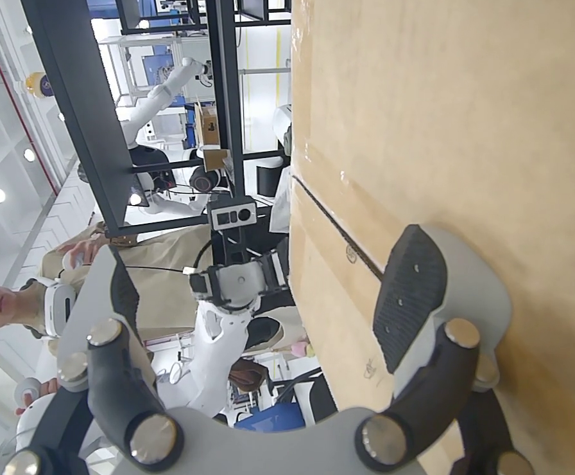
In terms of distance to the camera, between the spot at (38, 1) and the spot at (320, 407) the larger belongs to the spot at (320, 407).
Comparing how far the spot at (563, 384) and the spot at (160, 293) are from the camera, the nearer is the spot at (563, 384).
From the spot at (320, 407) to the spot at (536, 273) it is 141.4 centimetres.
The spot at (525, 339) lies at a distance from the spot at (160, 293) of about 90.4 centimetres.
